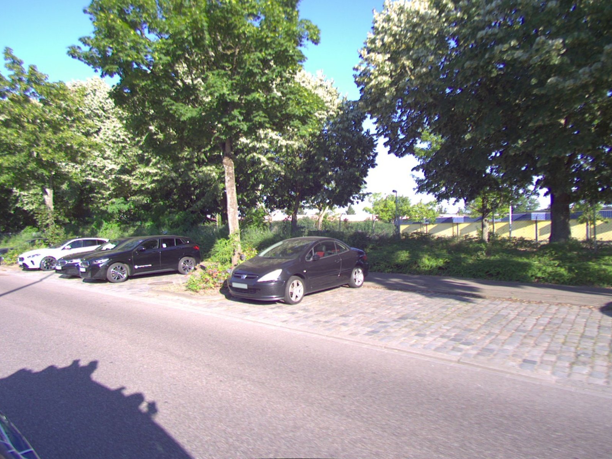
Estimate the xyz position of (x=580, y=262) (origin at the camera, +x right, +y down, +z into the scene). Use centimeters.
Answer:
(744, 89, 1052)

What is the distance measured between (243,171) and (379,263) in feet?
34.8

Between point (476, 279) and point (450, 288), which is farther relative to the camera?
point (476, 279)

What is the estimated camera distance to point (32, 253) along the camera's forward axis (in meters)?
17.8

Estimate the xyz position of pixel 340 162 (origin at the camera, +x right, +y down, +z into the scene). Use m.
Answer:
(1.77, -3.32, 19.50)

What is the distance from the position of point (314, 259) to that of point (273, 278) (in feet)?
4.18

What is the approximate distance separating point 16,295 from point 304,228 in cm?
1065

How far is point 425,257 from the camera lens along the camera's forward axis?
41.1 feet

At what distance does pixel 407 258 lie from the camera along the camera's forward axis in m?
12.8

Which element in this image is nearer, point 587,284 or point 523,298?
point 523,298

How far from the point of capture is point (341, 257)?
9.78 m

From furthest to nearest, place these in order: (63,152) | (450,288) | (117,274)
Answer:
1. (63,152)
2. (117,274)
3. (450,288)

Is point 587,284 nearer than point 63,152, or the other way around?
point 587,284

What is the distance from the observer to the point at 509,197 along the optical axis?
27.8m

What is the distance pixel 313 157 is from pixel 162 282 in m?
11.4

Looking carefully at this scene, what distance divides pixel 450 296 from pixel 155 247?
10672 mm

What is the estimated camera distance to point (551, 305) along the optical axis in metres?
7.59

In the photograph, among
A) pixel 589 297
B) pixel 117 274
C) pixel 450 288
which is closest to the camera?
pixel 589 297

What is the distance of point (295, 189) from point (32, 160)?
44.7 ft

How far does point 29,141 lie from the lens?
58.8 feet

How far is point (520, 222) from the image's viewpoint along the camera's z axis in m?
56.2

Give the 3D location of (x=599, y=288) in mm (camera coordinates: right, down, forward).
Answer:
(6722, 1324, 8898)

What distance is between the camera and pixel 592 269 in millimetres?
9927
